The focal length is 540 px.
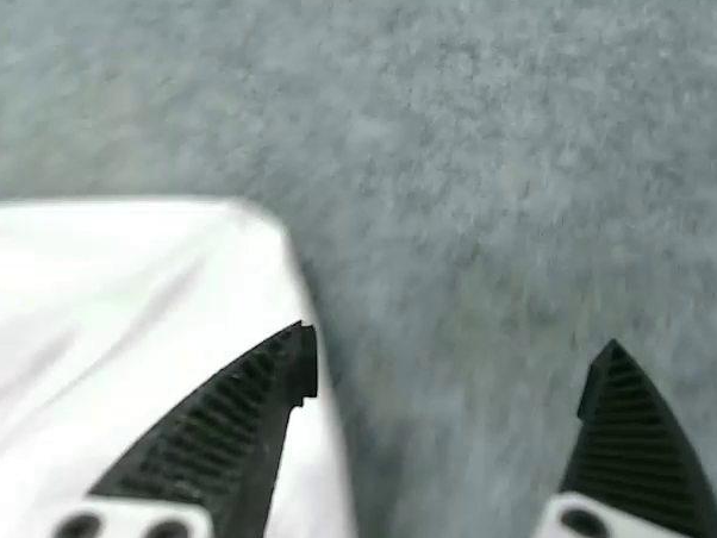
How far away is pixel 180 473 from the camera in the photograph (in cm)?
8.5

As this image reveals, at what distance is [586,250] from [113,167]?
0.160 metres

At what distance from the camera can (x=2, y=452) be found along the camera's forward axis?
0.565 ft

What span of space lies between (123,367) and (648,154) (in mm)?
188

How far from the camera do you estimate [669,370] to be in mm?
178

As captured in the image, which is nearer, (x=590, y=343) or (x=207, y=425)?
(x=207, y=425)

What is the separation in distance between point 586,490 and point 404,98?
13.9cm

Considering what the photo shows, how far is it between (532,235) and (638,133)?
5.1cm

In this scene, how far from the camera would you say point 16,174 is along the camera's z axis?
18.2 centimetres

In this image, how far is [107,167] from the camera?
7.17 inches

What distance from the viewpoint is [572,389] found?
17.5cm

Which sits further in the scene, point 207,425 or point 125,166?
point 125,166

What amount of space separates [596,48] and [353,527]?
179mm

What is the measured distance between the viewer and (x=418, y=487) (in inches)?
6.71

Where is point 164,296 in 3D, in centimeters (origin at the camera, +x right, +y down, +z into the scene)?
(-6.3, 0.9, 17.6)

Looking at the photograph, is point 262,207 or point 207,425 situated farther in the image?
point 262,207

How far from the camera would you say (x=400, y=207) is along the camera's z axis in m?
0.181

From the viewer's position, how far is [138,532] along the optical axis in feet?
0.237

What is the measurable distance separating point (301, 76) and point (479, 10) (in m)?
0.066

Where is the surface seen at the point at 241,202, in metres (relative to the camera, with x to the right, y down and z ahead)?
(-0.039, -0.022, 0.181)

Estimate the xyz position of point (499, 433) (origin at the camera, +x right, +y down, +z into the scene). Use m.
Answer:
(0.045, 0.052, 0.173)
